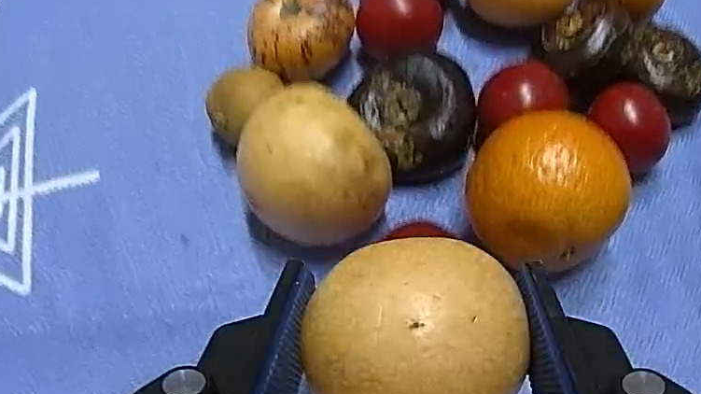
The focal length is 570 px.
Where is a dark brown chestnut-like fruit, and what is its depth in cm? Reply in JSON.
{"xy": [415, 103], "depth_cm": 18.3}
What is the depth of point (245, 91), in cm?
17.8
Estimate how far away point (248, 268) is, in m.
0.17
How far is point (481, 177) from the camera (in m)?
0.16
